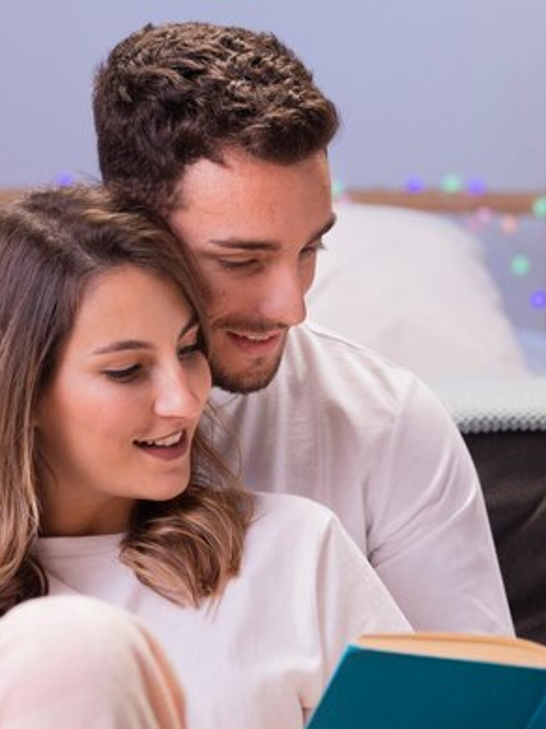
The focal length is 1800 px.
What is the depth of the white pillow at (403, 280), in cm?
292.8
